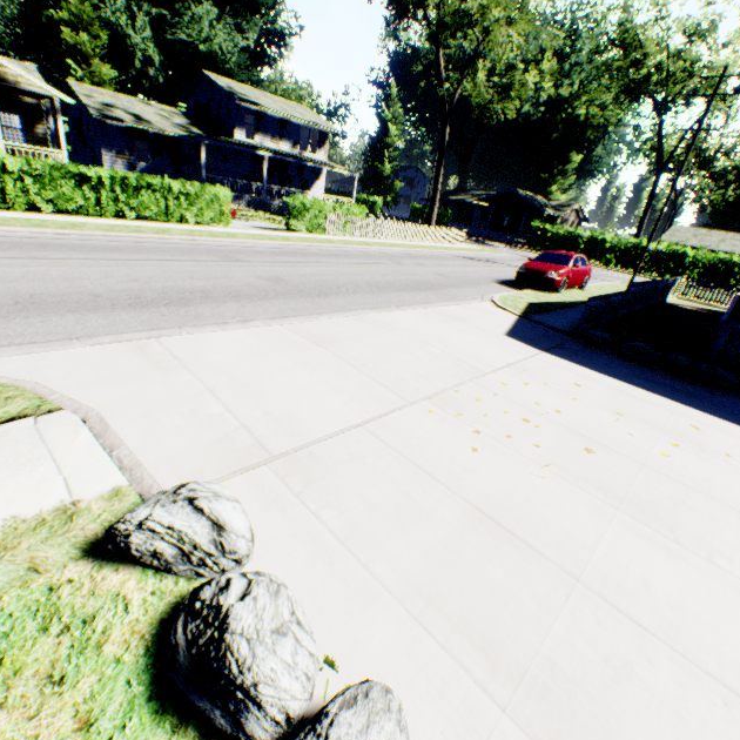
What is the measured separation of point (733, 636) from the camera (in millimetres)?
2701

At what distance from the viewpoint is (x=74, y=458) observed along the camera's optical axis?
315cm

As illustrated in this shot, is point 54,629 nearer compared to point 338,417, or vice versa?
point 54,629

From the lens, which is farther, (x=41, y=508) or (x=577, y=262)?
(x=577, y=262)

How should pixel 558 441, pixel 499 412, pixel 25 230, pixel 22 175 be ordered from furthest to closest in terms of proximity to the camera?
1. pixel 22 175
2. pixel 25 230
3. pixel 499 412
4. pixel 558 441

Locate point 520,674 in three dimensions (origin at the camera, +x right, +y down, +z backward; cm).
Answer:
(91, 183, -225)

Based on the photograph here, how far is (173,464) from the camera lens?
3365mm

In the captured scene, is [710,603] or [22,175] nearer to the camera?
[710,603]

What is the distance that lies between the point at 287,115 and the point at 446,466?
39.2 m

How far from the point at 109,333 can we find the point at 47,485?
133 inches

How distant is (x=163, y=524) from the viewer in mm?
2450

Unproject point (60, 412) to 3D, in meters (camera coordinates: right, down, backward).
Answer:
(-2.98, 0.41, -3.64)

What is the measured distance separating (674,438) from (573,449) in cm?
200

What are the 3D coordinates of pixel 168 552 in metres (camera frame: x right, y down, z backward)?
(-1.30, 1.18, -2.44)

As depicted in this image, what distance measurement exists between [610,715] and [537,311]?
1097 cm

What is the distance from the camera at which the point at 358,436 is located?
4233 millimetres

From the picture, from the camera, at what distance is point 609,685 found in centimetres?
227

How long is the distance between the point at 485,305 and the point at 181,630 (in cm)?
1118

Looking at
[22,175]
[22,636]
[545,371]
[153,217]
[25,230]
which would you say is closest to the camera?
[22,636]

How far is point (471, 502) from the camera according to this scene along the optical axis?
140 inches

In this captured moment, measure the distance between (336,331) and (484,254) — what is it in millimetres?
25096

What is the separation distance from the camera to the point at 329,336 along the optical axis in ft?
22.4

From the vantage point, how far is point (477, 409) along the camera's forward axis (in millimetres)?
5289
